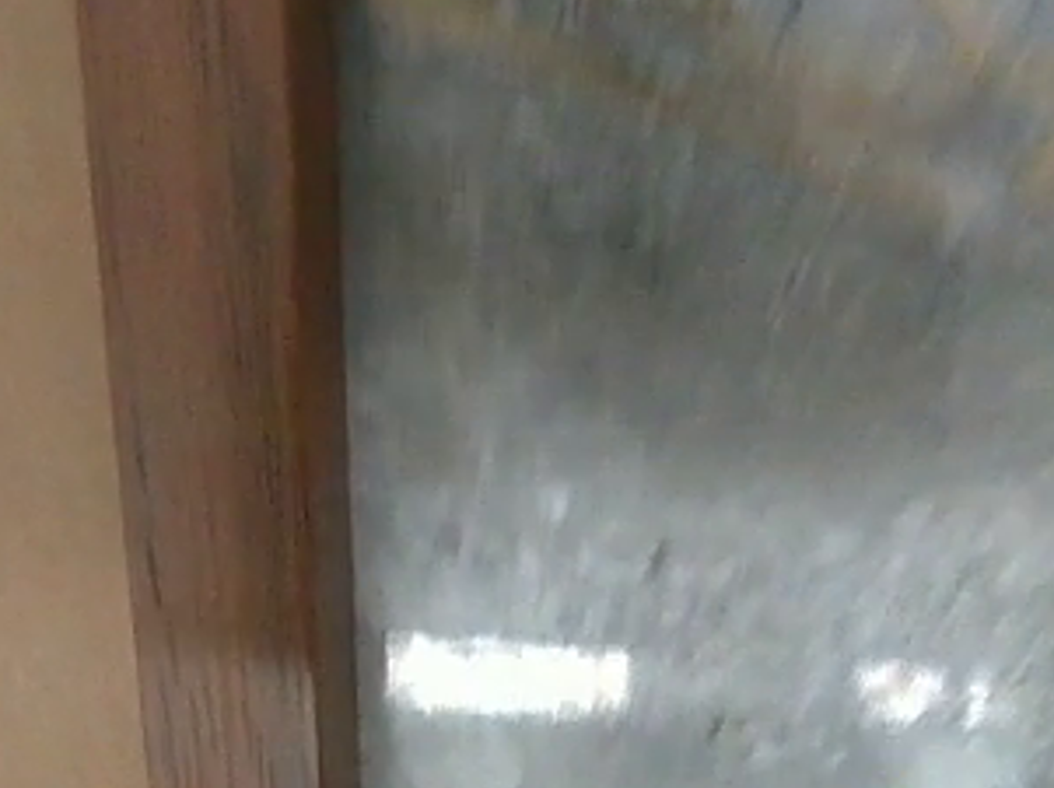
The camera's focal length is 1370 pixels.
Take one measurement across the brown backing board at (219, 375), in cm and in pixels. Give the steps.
True size ≈ 1.8 cm
Endpoints: (112, 381), (340, 370)
Apparent size = √((340 − 112)² + (381 − 370)²) = 228 px
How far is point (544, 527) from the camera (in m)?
0.121
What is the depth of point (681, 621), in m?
0.123
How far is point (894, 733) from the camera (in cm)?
12.6
